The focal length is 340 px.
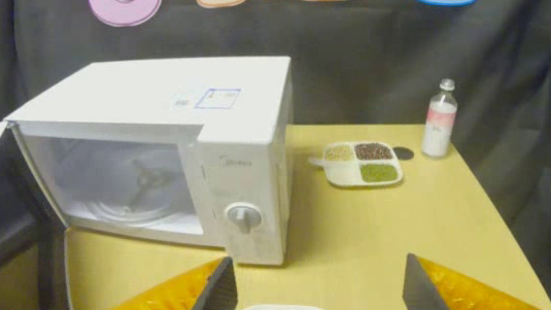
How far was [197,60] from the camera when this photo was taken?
1.873ft

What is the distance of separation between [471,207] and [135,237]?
0.602 m

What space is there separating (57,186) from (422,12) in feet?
2.764

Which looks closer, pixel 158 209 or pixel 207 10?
pixel 158 209

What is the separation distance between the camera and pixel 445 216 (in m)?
0.509

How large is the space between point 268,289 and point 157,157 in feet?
1.271

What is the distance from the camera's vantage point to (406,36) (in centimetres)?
66.1

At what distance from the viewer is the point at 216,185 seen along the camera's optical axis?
370 mm

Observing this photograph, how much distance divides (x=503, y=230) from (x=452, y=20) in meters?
0.534

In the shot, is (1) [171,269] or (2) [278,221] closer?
(2) [278,221]

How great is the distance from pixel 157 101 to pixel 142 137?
71mm

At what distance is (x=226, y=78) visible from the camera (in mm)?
478

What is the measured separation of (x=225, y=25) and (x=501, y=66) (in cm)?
69.4

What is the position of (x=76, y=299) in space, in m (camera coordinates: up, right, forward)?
(-0.266, -0.325, 0.404)

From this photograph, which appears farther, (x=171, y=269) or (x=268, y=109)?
(x=171, y=269)

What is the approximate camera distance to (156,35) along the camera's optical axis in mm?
730

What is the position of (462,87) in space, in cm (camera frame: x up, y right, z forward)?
(18.7, 46.6, 70.9)

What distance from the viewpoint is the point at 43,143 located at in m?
0.448

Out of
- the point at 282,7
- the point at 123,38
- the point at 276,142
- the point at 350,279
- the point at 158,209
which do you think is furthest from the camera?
the point at 123,38

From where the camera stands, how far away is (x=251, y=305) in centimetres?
41.2

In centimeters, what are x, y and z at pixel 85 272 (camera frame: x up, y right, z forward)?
(-22.9, -32.5, 45.5)

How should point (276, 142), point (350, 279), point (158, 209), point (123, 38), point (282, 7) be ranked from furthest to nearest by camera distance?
point (123, 38), point (282, 7), point (158, 209), point (350, 279), point (276, 142)

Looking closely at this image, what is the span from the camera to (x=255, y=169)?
34.9 cm
